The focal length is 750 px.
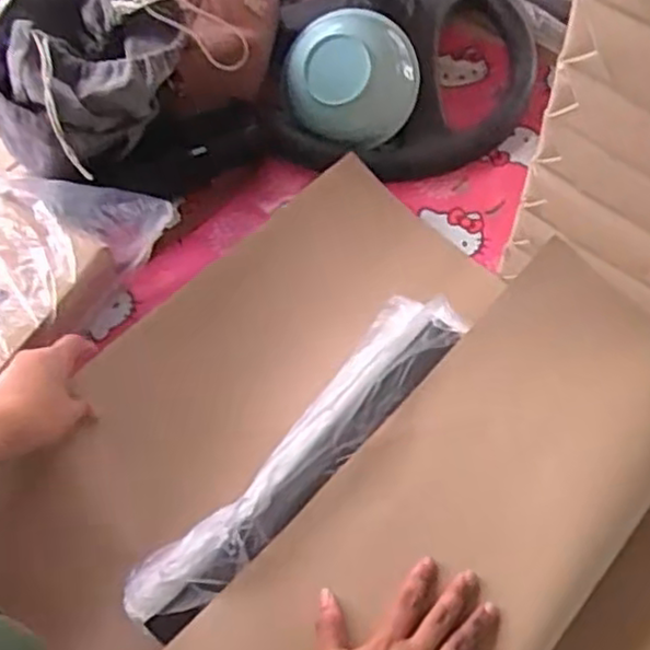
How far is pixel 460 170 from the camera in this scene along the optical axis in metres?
0.902

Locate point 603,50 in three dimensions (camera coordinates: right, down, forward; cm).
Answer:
(20.7, -20.3, 55.0)

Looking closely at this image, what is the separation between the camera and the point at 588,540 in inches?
24.65

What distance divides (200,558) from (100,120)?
0.446 m

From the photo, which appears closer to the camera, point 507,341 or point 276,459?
point 276,459

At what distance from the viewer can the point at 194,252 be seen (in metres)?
0.848

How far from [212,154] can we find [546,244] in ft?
1.253

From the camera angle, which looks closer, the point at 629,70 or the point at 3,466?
the point at 629,70

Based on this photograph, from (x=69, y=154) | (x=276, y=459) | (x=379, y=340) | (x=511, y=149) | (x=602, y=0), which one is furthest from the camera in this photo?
(x=511, y=149)

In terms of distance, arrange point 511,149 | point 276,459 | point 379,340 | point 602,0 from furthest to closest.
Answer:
point 511,149, point 379,340, point 276,459, point 602,0

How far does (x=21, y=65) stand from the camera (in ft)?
2.416

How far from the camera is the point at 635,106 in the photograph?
0.573 meters

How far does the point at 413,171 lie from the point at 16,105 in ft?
1.450

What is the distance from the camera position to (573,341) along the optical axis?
0.695 m

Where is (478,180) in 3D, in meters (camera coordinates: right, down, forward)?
(0.186, -0.174, 0.898)

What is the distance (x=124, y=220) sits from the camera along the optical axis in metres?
0.788

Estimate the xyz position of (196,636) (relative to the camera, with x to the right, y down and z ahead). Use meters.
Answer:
(-0.100, 0.242, 0.583)

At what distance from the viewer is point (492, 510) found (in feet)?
2.115

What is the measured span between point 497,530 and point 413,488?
80mm

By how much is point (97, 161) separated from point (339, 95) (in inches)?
11.04

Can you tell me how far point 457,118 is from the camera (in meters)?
0.951

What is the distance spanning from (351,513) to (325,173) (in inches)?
15.48

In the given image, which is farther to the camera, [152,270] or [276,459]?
[152,270]
